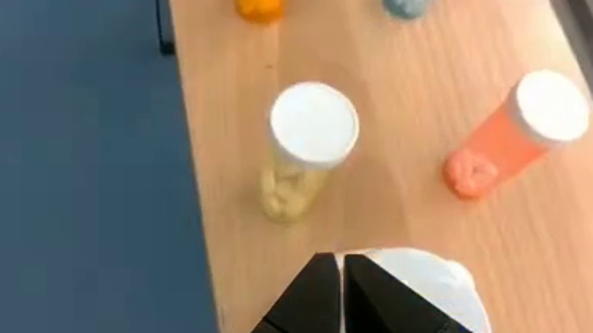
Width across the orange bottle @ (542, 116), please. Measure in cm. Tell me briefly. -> The physical width of the orange bottle @ (542, 116) comes out to 2.2 cm.
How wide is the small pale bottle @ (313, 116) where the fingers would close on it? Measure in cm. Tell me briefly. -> Measured across, the small pale bottle @ (313, 116) comes to 2.1 cm.
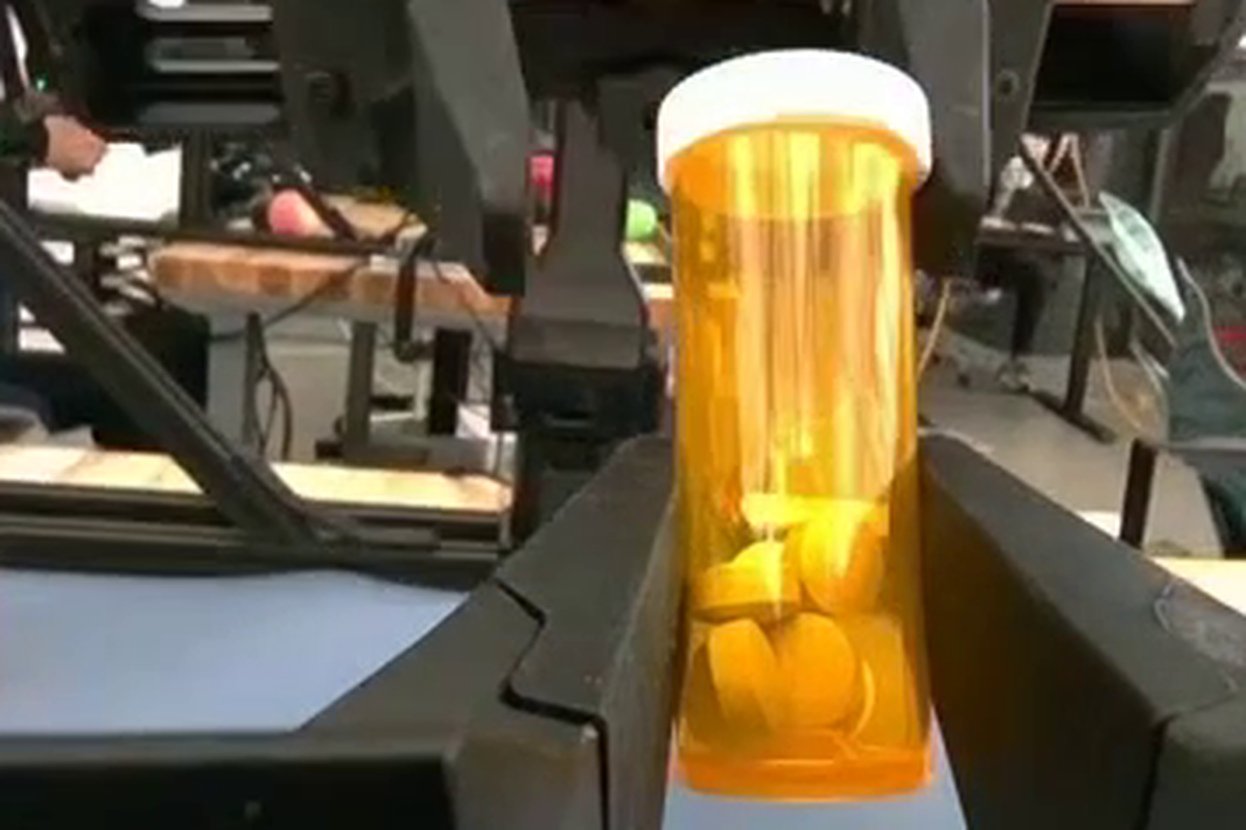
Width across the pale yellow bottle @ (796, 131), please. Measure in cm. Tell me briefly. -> The physical width of the pale yellow bottle @ (796, 131) comes out to 2.0 cm.
